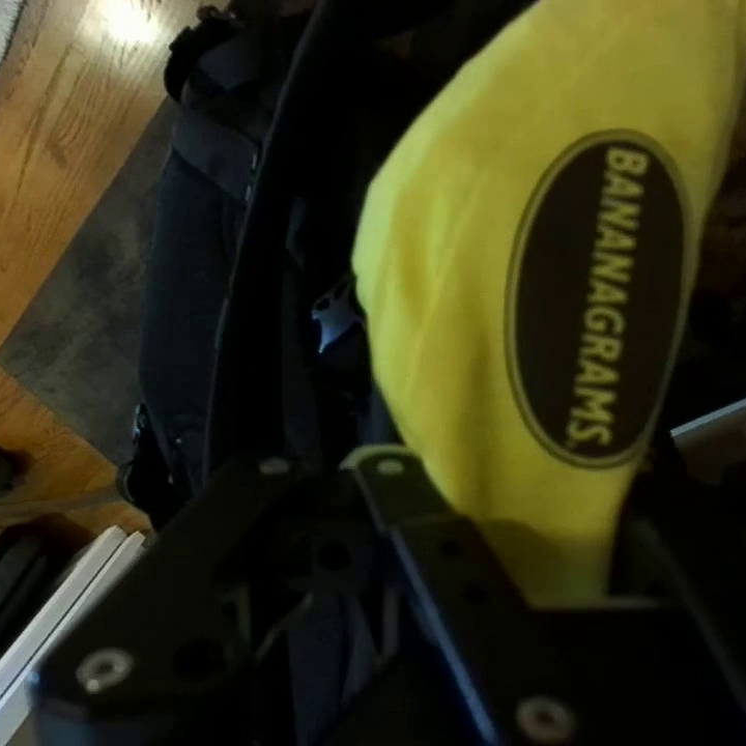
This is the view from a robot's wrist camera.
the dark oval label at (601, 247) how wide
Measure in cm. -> ~2.7 cm
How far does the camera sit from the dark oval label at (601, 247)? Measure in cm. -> ~11.3 cm
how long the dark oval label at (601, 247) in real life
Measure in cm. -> ~5.0 cm
